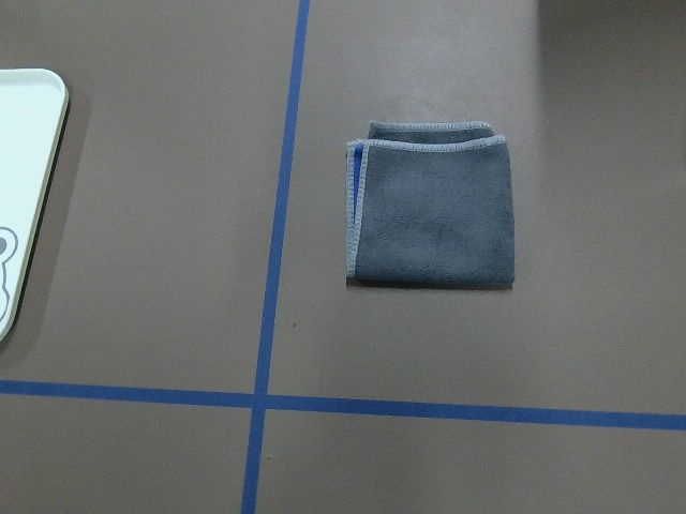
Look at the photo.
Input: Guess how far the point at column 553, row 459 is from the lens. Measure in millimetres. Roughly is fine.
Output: 335mm
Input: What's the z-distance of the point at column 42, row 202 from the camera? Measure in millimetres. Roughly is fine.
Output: 425mm
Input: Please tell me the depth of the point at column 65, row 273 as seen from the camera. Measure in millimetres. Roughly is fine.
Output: 408mm
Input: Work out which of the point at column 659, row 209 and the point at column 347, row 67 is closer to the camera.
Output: The point at column 659, row 209
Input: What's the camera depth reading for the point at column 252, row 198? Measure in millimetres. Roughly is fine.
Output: 413mm
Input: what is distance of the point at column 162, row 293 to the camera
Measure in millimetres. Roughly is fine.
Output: 395mm
